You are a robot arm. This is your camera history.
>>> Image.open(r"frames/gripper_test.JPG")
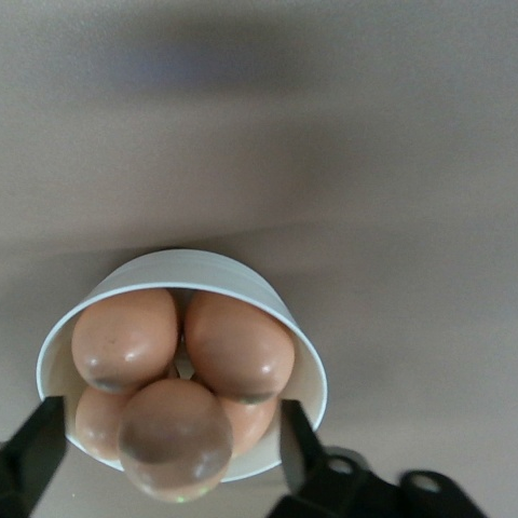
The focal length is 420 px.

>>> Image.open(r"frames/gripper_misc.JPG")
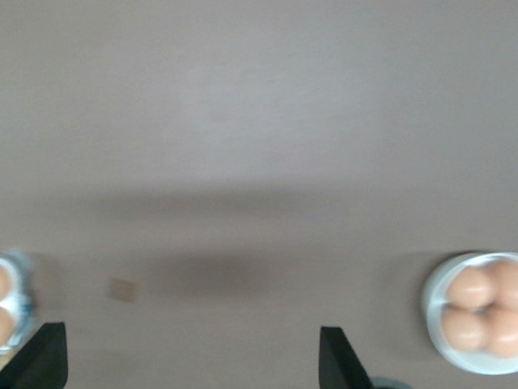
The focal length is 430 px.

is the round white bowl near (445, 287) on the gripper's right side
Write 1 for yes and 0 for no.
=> 1
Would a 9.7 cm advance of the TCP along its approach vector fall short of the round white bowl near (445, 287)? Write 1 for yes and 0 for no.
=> 1
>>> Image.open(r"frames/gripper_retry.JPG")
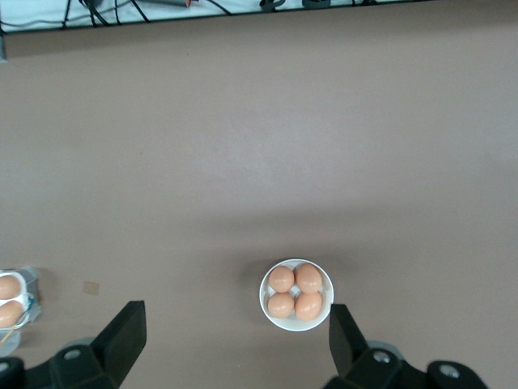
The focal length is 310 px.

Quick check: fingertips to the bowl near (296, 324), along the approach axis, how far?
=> About 32.7 cm.
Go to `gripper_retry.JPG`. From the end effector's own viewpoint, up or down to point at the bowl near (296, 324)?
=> Head down to aim at the bowl near (296, 324).
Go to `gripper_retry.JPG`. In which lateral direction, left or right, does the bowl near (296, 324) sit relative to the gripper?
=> Right!
